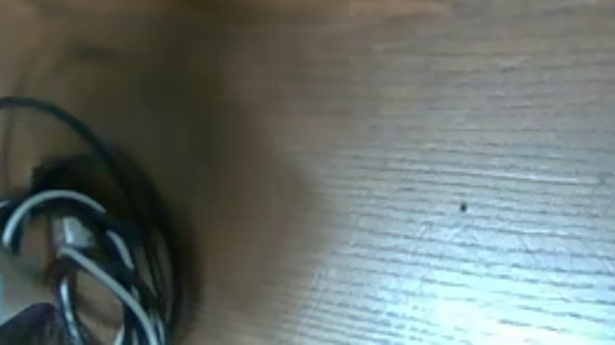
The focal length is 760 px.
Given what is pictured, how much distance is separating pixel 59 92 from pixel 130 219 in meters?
0.069

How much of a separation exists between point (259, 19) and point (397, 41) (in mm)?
60

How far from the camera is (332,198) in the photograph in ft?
0.981

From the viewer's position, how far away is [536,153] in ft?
0.845

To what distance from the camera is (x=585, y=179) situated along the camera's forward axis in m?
0.251

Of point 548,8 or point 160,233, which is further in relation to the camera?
point 160,233

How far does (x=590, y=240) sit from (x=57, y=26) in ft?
0.817

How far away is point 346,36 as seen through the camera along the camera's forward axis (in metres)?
0.284

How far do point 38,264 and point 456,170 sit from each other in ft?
0.711

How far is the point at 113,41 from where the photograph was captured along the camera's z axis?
33.8 cm

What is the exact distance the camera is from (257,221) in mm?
318

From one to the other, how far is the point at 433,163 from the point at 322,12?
7.1 centimetres

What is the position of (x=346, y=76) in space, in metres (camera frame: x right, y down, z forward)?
(0.015, -0.037, 0.287)

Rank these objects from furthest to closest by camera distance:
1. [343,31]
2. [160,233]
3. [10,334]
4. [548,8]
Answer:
[160,233] > [343,31] > [548,8] > [10,334]

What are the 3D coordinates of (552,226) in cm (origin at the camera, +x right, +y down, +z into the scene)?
(8.4, 1.8, 26.0)

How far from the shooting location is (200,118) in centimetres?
32.3

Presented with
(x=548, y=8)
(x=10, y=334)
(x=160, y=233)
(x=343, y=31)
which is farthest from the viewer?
(x=160, y=233)

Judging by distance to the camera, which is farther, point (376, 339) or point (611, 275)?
point (376, 339)

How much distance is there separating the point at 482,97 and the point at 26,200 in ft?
0.693

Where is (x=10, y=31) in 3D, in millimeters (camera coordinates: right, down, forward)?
(-142, -68, 368)

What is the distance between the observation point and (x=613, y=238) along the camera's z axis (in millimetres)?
251

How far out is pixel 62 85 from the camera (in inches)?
14.07
